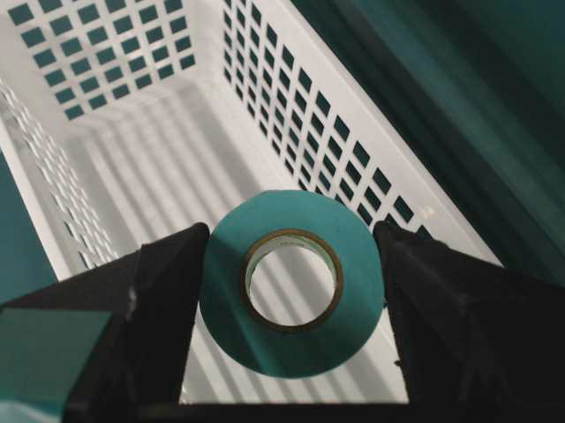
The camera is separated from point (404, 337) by 130 millimetres.
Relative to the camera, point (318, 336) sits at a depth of 139 millimetres.
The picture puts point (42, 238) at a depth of 208 millimetres.
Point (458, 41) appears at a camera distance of 358 millimetres.
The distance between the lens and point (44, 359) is 79 millimetres.
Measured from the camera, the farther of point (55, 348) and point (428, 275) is point (428, 275).
